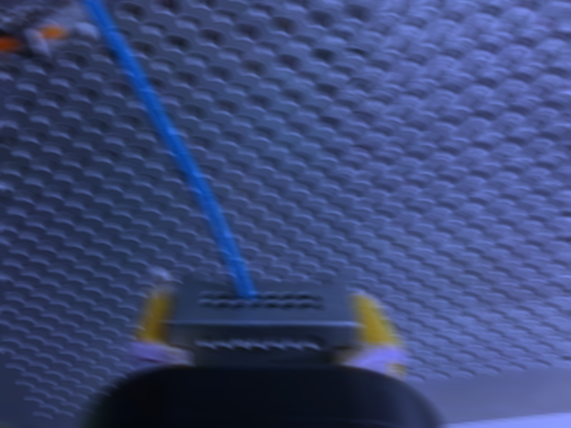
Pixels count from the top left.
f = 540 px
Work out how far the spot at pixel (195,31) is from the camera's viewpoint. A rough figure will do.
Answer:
30 cm
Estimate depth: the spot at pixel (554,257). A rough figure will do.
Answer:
39 cm
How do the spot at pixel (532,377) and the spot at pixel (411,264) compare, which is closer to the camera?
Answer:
the spot at pixel (411,264)
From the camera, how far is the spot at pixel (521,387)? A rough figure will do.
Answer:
46 cm
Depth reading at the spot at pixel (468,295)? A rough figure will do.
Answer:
41 cm
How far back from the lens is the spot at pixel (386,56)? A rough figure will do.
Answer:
31 cm
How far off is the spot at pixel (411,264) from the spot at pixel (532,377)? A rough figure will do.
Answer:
16 cm
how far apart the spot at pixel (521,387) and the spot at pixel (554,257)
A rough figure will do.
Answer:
13 cm
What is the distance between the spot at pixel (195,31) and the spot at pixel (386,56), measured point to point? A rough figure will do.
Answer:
11 cm
